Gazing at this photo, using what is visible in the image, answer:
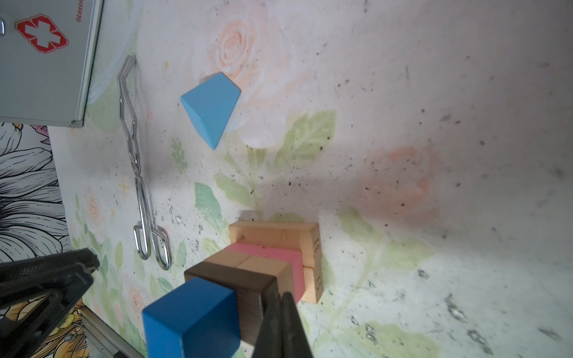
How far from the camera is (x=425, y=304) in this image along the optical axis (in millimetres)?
115

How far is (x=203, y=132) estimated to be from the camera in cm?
16.4

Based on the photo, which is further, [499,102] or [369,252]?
[369,252]

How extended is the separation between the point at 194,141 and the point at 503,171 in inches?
8.51

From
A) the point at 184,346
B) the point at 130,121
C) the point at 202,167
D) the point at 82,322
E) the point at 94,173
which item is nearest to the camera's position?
the point at 184,346

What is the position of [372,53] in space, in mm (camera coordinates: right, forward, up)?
(50, 111, 70)

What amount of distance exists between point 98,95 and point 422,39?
380 mm

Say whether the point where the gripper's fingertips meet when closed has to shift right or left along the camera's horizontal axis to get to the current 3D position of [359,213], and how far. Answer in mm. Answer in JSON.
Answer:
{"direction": "right", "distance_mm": 51}

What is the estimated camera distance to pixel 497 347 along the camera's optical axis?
0.333 feet

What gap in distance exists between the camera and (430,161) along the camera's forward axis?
105 millimetres

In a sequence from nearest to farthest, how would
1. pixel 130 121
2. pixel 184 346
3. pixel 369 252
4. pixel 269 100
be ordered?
pixel 184 346 → pixel 369 252 → pixel 269 100 → pixel 130 121

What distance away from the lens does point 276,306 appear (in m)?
0.081

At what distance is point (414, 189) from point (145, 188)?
0.284 m

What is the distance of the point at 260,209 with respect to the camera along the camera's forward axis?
16.6 cm

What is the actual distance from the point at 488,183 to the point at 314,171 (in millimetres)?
87

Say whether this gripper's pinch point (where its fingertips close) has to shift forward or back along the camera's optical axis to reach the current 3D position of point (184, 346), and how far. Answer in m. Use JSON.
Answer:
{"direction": "back", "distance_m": 0.018}

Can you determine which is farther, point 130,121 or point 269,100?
point 130,121

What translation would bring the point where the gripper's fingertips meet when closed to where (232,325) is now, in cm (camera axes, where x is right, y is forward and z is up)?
(-2.2, 0.3, -1.1)

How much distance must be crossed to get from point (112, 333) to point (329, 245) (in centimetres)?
51.5

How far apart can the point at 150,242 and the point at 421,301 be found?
298 mm

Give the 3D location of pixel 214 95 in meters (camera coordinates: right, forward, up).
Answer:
(-0.051, 0.155, 0.068)

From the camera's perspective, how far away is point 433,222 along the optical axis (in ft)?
0.354

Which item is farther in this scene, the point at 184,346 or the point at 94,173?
the point at 94,173

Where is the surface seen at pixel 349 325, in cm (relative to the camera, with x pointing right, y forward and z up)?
(4.8, 14.1, -8.9)

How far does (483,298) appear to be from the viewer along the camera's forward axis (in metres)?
0.102

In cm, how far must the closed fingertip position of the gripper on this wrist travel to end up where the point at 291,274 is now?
2.6

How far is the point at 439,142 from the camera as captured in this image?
10.2 centimetres
